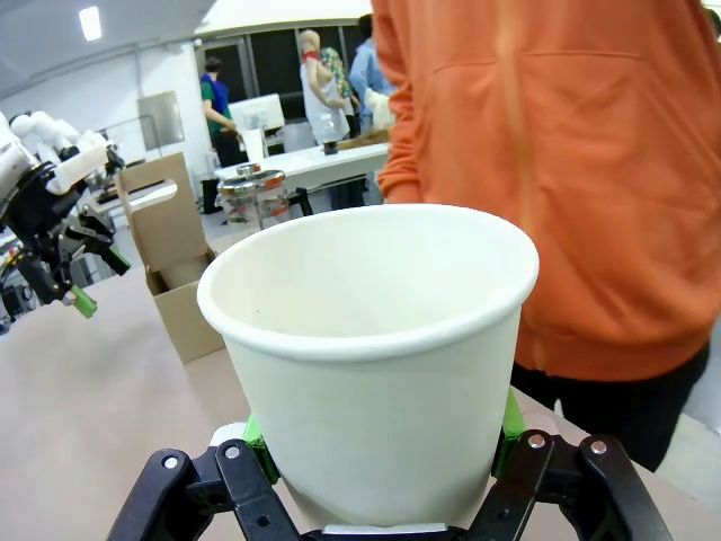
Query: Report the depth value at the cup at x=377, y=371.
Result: around 7.1 cm
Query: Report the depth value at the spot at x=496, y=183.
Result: around 32.5 cm
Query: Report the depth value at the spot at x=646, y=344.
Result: around 28.6 cm
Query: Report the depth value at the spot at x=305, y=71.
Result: around 277.1 cm
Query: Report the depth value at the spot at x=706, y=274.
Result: around 24.5 cm
